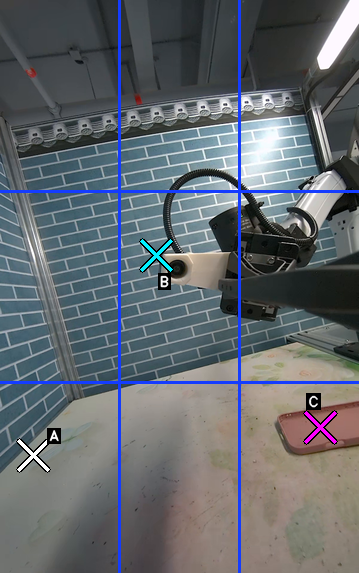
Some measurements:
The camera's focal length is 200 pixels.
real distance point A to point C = 20 inches.
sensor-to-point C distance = 12 inches.
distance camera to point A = 16 inches.
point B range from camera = 28 inches.
